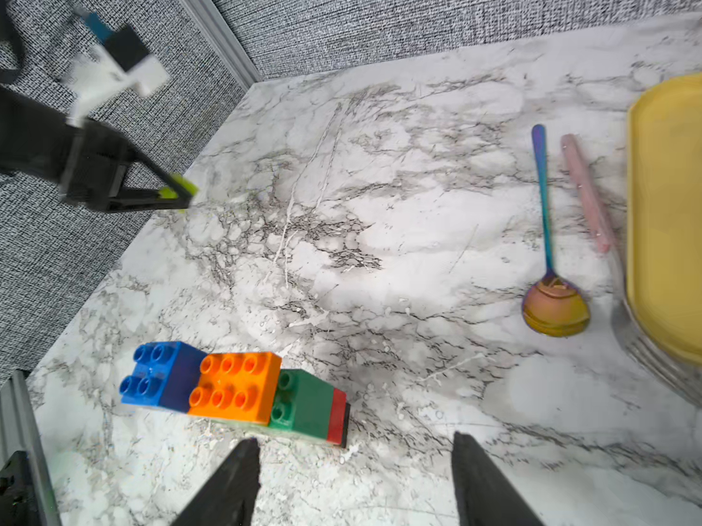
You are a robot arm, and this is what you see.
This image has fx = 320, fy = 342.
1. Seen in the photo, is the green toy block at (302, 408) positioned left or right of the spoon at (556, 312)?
left
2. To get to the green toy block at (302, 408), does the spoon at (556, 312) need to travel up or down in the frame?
down
